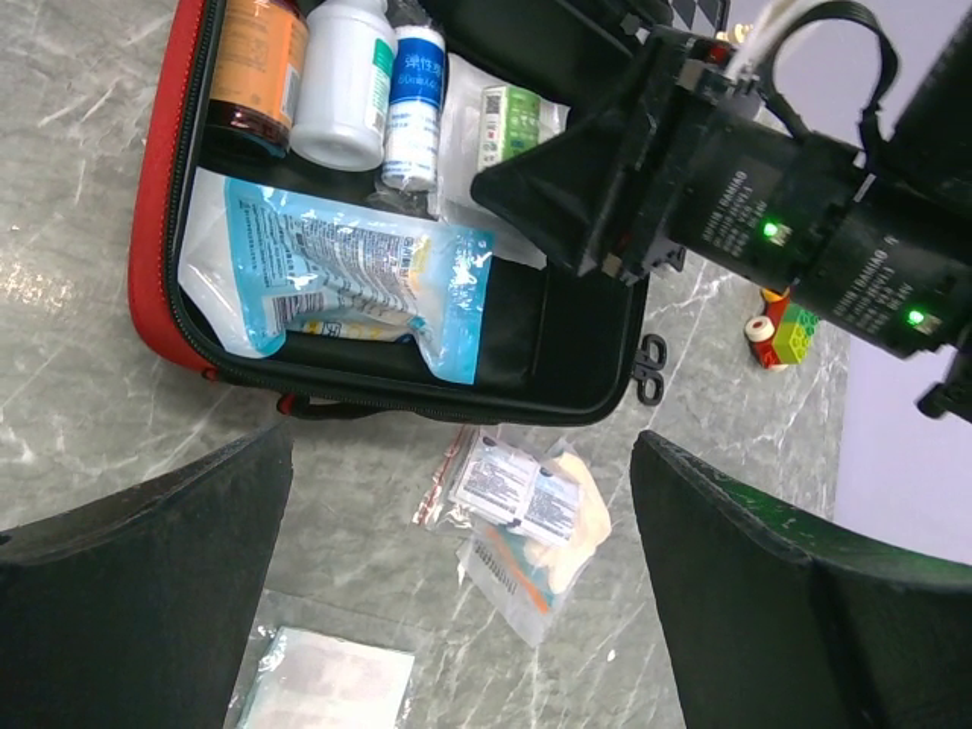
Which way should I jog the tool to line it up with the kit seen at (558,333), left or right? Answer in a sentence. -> With respect to the fingers, the kit seen at (558,333) is located on the right.
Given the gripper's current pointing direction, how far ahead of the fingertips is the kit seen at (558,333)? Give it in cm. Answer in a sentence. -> Ignoring sideways offset, the kit seen at (558,333) is ahead of the fingertips along the tool axis by 18.9cm.
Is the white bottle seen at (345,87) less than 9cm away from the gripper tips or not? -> nope
